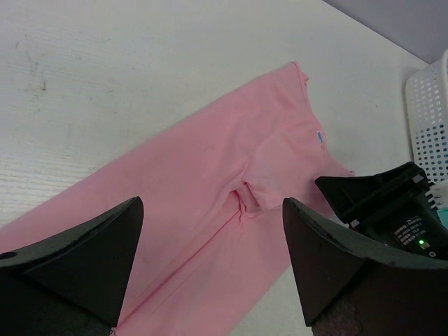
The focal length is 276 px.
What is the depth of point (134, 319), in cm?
26.7
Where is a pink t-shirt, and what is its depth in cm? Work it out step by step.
Pixel: (210, 175)
Opposite edges: (141, 145), (243, 317)
Span in pixels = √((243 − 141)² + (317 − 145)²) = 200 px
True span ≈ 23.4 cm
Distance = focal length × true span / span in pixels = 276 × 23.4 / 200 = 32.3 cm
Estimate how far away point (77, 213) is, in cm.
25.8
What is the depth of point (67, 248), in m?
0.08
